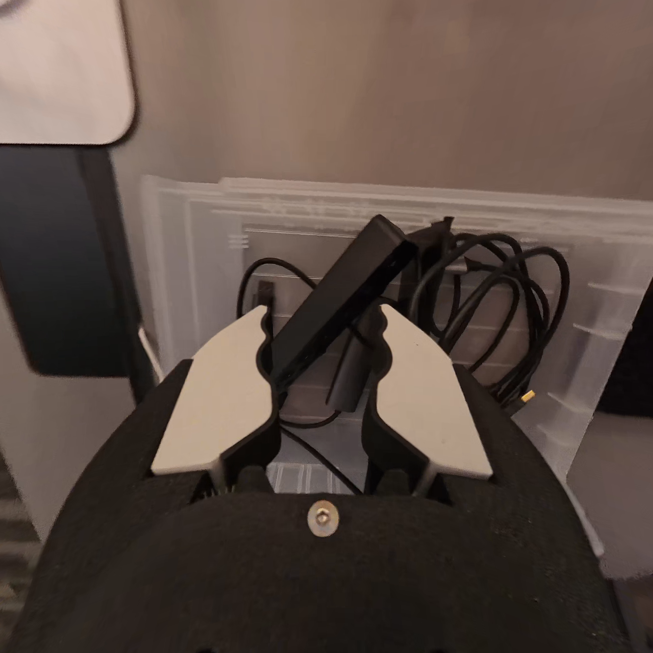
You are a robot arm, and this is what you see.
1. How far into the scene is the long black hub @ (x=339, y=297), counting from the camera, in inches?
roughly 6.4 in
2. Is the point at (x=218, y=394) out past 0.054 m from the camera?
yes
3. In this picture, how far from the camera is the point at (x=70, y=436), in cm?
roughly 28.4 cm
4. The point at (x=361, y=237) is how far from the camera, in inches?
roughly 5.9 in
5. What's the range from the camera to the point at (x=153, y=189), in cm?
roughly 11.9 cm
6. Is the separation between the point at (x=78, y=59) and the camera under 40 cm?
yes
